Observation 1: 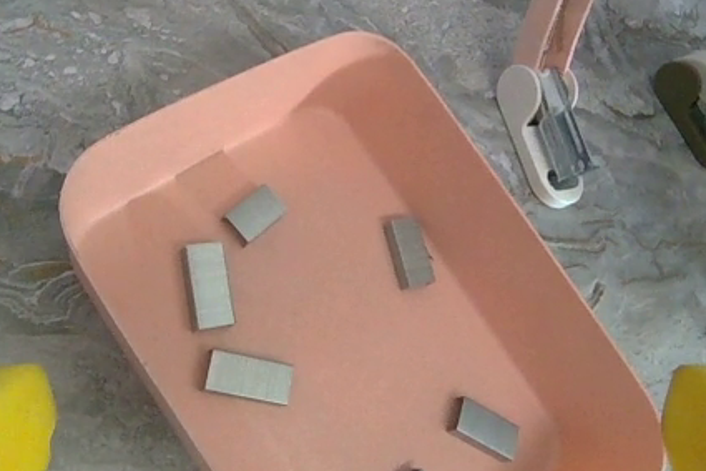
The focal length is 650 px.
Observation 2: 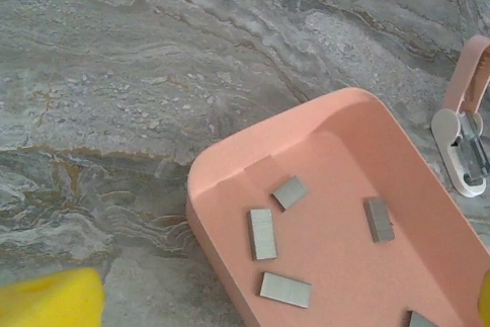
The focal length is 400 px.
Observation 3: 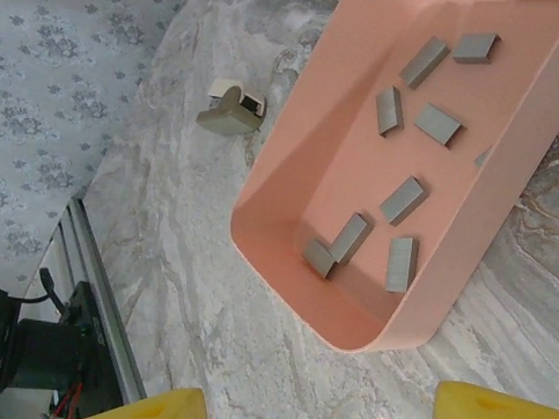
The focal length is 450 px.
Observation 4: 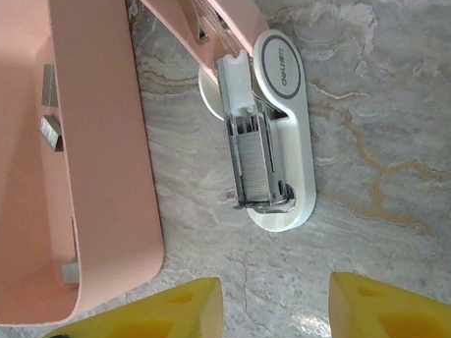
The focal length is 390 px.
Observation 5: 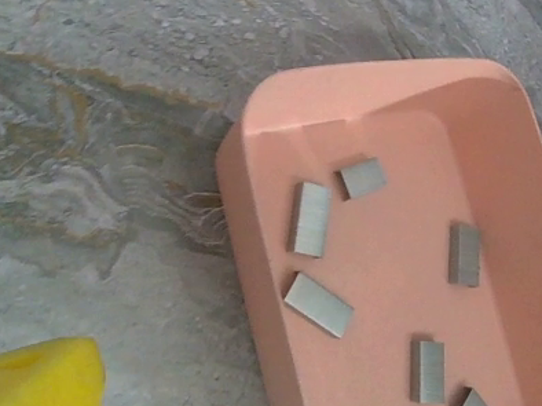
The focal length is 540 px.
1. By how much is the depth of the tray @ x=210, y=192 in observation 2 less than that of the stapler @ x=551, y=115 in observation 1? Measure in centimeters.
7.7cm
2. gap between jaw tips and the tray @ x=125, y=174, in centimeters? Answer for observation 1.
~12.8cm
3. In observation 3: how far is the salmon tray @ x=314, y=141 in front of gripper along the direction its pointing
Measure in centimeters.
~19.1cm
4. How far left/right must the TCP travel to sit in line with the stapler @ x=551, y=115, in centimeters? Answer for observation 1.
8.8cm right
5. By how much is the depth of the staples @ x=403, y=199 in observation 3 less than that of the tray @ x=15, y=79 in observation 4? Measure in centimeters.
4.1cm
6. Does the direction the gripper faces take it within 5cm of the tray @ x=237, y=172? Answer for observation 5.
yes
